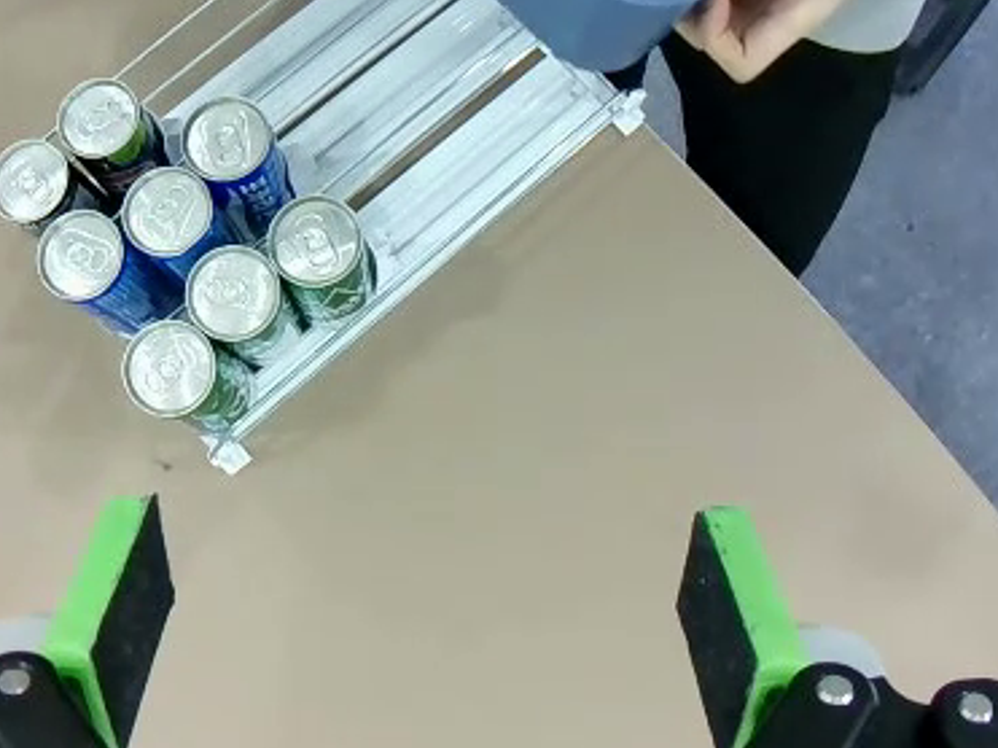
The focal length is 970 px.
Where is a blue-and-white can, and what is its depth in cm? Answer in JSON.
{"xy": [235, 152], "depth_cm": 52.9}
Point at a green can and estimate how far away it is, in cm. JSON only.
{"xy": [318, 246], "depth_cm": 51.6}
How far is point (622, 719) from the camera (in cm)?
58.4
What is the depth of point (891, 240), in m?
1.614
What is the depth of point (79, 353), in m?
0.647
